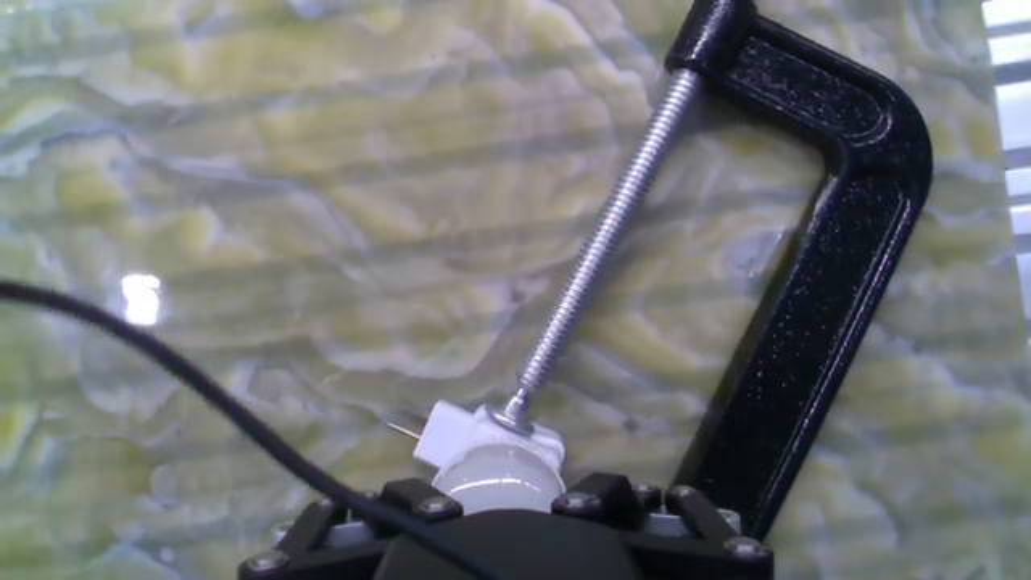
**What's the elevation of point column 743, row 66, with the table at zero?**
About 20 mm.

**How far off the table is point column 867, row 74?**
About 15 mm.

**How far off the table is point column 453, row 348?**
About 0 mm.

